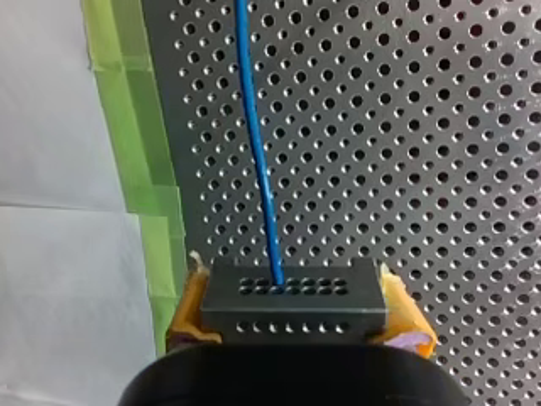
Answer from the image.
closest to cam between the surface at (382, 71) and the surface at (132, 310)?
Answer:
the surface at (382, 71)
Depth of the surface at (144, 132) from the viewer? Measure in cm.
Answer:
42.0 cm
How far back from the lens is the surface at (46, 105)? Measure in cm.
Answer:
43.6 cm
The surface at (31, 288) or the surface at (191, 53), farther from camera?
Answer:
the surface at (31, 288)
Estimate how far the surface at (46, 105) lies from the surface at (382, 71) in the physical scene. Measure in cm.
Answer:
27.7 cm
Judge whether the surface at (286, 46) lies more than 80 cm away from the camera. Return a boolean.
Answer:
false
